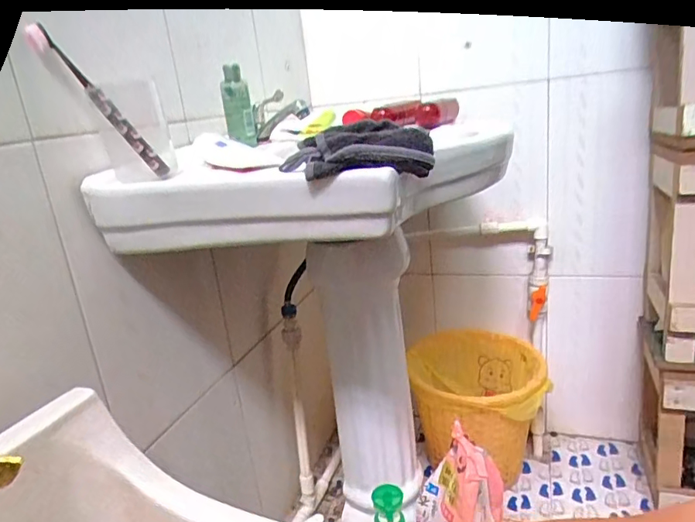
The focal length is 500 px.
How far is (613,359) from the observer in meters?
1.16

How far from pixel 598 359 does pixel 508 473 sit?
0.36 m

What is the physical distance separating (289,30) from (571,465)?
3.489 feet

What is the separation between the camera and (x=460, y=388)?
113.8 cm

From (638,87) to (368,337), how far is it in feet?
2.25

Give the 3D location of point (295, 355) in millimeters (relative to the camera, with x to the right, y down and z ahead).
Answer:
(-100, 180, 962)

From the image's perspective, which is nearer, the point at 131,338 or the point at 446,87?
the point at 131,338

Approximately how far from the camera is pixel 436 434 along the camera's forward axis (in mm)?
1018

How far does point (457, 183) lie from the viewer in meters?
0.56

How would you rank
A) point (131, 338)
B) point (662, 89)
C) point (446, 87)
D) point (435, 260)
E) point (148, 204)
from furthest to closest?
point (435, 260) → point (446, 87) → point (662, 89) → point (131, 338) → point (148, 204)

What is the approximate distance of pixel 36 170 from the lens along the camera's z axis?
50.2 centimetres

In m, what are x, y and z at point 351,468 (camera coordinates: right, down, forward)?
(0.008, 0.367, 0.893)

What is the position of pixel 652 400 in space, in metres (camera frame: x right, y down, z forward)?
(0.595, 0.273, 0.983)

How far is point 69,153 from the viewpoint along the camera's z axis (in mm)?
544

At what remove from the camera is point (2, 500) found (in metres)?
0.41

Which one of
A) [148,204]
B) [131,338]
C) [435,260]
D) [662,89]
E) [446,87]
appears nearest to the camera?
[148,204]

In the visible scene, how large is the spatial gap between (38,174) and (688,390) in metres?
0.97

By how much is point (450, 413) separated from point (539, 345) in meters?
0.34

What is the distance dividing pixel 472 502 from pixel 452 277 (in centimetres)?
48.9

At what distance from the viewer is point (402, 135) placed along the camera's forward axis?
17.27 inches

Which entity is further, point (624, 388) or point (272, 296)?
point (624, 388)

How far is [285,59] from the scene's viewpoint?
97.8cm

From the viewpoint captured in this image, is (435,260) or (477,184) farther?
(435,260)
